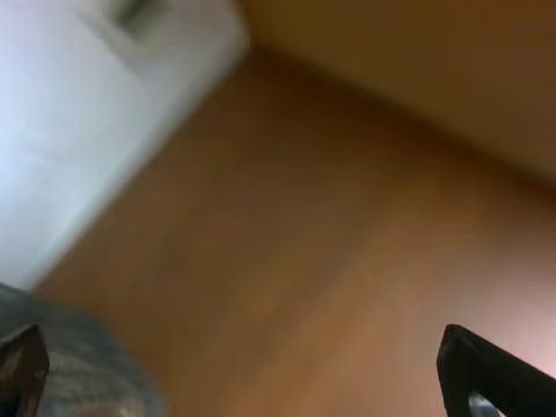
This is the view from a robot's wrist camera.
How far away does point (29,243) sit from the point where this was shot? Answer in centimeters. 59.8 cm.
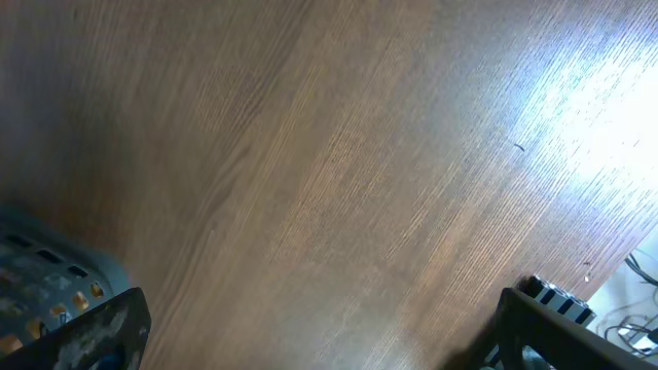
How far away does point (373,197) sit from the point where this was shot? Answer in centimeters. 34.0 cm.
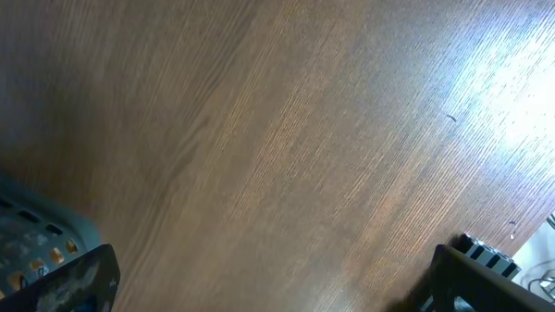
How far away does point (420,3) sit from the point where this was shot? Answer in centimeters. 28.6 cm.
